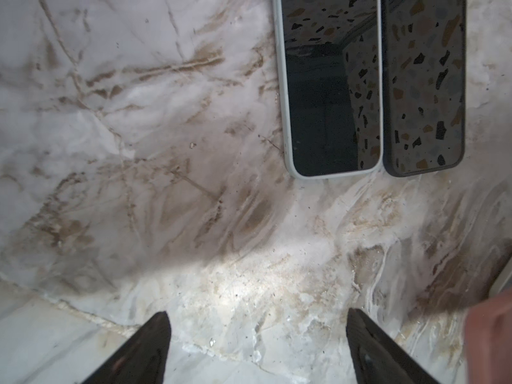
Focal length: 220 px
Before approaching the phone seen at <328, 32>, the arm must first move 4.8 cm right and 11.7 cm up.
The along-axis distance from the fingertips to the phone seen at <328, 32> works out to 11.0 cm.
